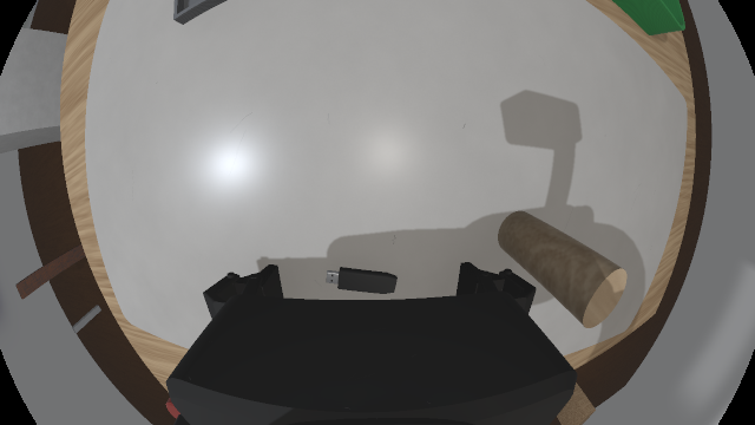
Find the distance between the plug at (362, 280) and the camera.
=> 5.4 inches.
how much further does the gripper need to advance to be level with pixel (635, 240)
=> 0.2 inches.
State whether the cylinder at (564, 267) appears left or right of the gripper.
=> Right.
